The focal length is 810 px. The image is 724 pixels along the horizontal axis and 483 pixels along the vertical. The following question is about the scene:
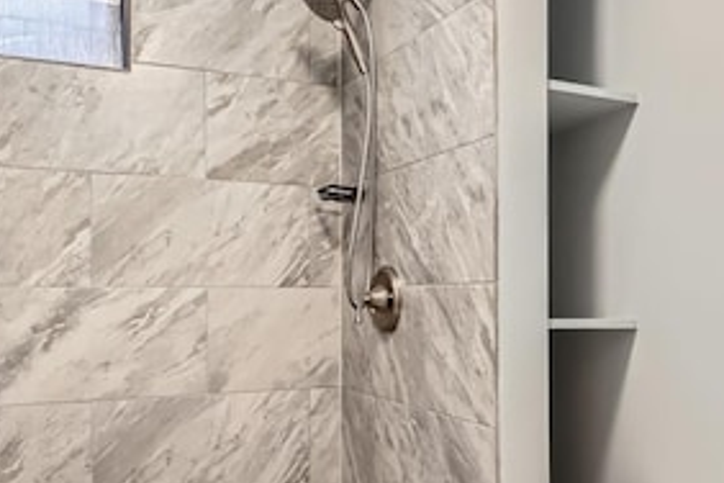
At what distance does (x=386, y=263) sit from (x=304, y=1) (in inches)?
32.1

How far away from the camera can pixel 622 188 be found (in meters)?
1.88

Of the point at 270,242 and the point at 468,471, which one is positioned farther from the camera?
the point at 270,242

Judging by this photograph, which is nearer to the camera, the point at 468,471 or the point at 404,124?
the point at 468,471

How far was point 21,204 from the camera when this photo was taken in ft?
7.29

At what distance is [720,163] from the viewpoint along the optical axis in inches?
63.2

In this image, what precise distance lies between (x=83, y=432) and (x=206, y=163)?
0.83 meters

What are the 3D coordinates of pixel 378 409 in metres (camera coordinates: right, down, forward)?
(0.05, 0.47, 2.23)

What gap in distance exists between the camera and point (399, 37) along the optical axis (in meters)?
2.13

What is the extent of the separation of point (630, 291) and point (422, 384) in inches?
21.3

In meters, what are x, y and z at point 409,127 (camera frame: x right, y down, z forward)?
(0.12, -0.28, 2.07)

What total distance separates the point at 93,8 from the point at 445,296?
1.37m

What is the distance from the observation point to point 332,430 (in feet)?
8.24

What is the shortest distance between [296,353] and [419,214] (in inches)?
28.1

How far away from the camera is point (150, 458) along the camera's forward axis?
230 centimetres

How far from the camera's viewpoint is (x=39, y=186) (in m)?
2.24

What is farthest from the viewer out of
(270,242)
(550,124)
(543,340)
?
(270,242)

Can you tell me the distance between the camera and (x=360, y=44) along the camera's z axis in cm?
232

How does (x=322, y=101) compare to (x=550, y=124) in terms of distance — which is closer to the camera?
(x=550, y=124)

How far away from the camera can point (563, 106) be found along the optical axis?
1.87 meters

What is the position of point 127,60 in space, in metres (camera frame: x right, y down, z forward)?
(-0.66, -0.51, 2.37)

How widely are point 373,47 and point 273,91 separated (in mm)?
401

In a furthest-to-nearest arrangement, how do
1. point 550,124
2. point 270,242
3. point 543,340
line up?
point 270,242 → point 550,124 → point 543,340
